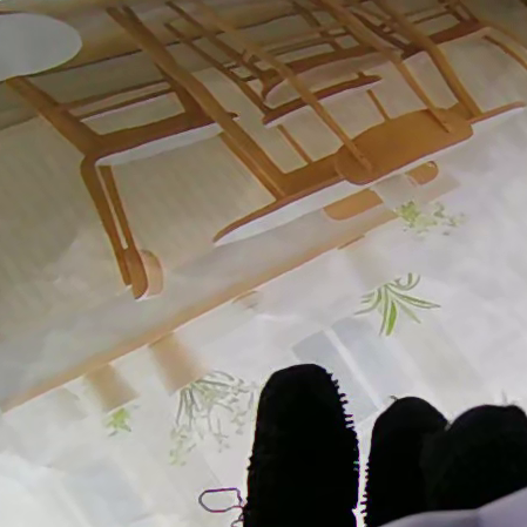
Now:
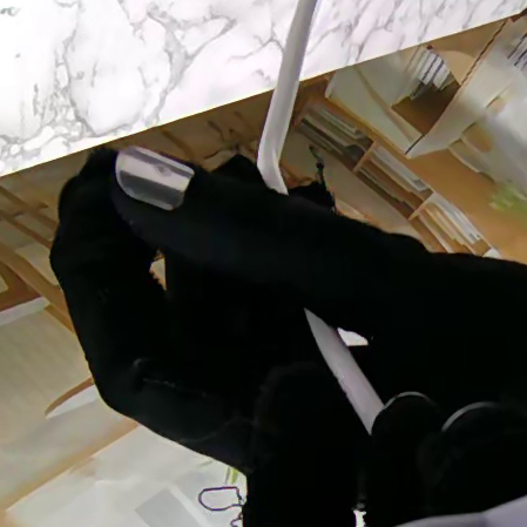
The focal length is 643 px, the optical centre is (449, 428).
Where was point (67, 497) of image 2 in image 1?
[229, 325]
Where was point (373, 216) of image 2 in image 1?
out of view
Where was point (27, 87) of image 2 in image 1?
out of view
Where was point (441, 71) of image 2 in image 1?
out of view
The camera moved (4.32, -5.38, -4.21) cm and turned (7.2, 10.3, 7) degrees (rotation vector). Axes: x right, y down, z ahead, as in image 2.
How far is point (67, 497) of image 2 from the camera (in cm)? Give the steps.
In image 1: (229, 325)
Lens distortion: small
Without the rotation = (229, 325) rotated by (-7.2, -10.3, -7) degrees = (86, 438)
Shift in y = 438 - 497 = -59 px
Pixels from centre = 438 - 428 = 10 px
Depth = (focal length * move down - pixels from centre * move ahead) / shift = (643 * (-5.38) - 10 * (-4.21)) / (-59) = (-3459.34 - (-42.1)) / (-59) = -3417.24 / (-59) = 57.9 cm
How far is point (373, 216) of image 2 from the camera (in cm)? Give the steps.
In image 1: out of view, so can't triangulate
Estimated depth ≈ 92.8 cm
